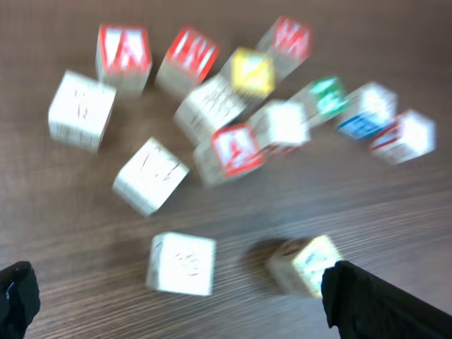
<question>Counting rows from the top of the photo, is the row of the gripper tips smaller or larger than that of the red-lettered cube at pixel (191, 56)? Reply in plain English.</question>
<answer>The row number is larger for the gripper tips.</answer>
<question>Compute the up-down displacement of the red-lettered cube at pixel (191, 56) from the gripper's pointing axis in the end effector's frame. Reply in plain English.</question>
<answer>Nudge it 5.0 cm up.</answer>
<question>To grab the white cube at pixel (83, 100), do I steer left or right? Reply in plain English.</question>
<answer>Should be left.</answer>
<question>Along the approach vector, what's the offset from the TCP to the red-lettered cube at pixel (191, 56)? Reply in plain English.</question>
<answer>About 15.0 cm.</answer>
